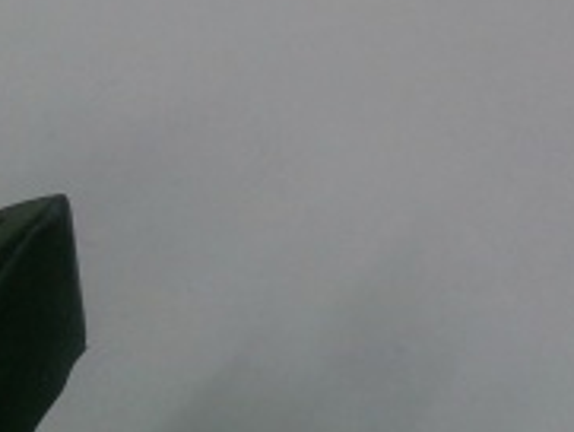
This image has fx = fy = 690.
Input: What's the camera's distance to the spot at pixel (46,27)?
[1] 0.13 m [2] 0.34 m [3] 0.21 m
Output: [3]
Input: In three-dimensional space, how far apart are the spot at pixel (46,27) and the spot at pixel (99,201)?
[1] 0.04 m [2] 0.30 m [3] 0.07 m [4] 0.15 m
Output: [3]
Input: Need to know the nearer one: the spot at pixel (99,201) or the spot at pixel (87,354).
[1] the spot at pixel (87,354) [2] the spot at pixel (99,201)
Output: [1]
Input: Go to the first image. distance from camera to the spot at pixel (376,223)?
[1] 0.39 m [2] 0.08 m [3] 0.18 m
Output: [3]
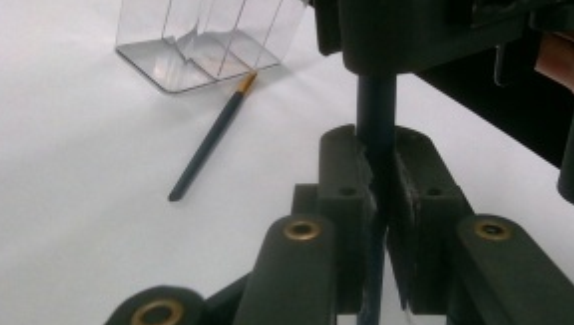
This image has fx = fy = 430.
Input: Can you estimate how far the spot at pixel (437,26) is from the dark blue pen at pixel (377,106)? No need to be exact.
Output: 0.02 m
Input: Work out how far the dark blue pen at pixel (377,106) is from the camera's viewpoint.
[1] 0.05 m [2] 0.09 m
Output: [2]
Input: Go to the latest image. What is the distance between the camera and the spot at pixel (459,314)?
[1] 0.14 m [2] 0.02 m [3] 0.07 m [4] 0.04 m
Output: [3]
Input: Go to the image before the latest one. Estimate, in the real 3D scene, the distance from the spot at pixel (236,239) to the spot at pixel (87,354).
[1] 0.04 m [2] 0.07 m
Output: [1]
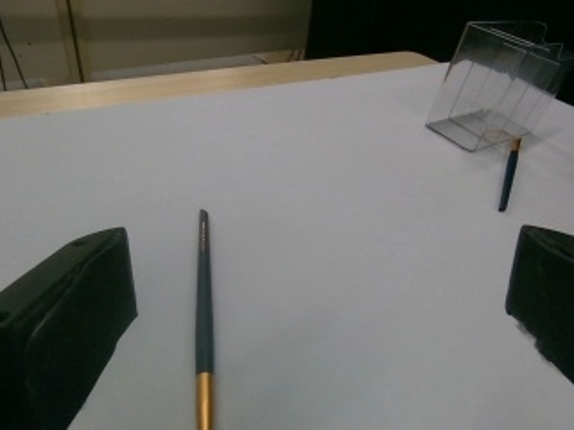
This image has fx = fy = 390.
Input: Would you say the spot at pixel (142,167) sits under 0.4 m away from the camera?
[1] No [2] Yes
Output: [2]
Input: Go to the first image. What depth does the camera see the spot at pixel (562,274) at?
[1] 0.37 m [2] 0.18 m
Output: [2]
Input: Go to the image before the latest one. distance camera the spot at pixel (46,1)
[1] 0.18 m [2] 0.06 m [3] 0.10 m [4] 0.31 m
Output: [4]
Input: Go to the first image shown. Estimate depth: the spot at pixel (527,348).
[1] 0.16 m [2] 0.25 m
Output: [1]
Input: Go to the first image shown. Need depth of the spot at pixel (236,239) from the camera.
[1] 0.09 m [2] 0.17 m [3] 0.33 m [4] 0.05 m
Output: [2]
